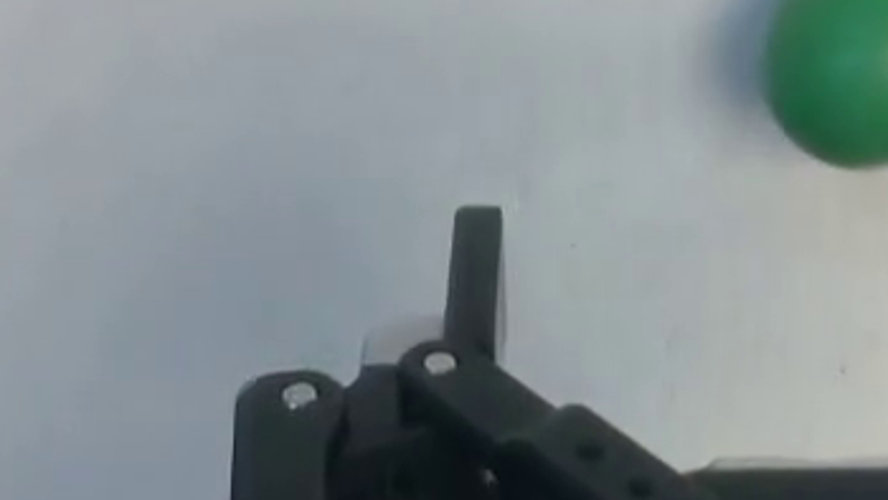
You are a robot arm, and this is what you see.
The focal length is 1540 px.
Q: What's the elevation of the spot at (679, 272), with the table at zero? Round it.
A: Approximately 0 cm.
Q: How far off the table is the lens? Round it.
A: Approximately 31 cm.
